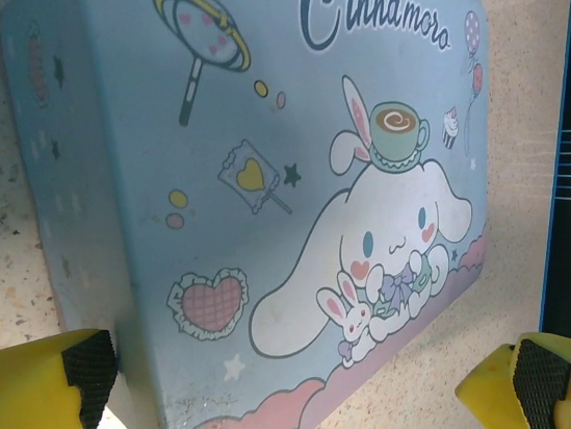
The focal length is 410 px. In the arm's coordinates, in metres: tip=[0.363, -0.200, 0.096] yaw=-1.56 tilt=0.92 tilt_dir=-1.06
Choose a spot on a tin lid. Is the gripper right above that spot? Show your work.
Tin lid: pixel (107, 109)
Going straight down, the gripper lands at: (278, 339)
Offset right in the picture ≈ -0.038 m
Offset up in the picture ≈ 0.051 m
Picture right, in the arm's axes = (cos(yaw), sin(yaw)) = (cos(-1.56), sin(-1.56)) = (0.011, -1.000)
Picture up, in the arm's axes = (-sin(yaw), cos(yaw)) = (1.000, 0.011)
Move = offset right × picture right + offset up × picture up = -0.038 × (0.011, -1.000) + 0.051 × (1.000, 0.011) = (0.051, 0.039) m
Target = tip + move = (0.363, -0.200) + (0.051, 0.039) = (0.414, -0.161) m
Length of the move = √(0.051² + 0.039²) = 0.064 m
Lined up (within 0.02 m)? 0.064 ≥ 0.02, so no
